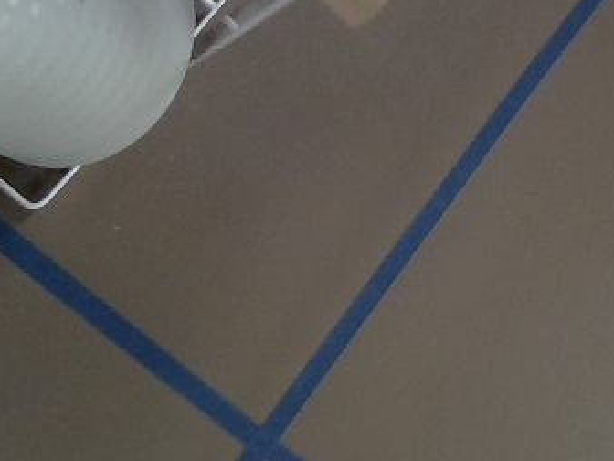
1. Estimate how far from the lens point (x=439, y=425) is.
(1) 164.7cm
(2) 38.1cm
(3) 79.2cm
(2) 38.1cm
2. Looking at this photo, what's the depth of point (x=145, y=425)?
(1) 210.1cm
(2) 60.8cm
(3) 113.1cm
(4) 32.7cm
(4) 32.7cm
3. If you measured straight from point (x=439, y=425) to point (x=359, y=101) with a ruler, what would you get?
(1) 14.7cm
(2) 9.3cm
(1) 14.7cm
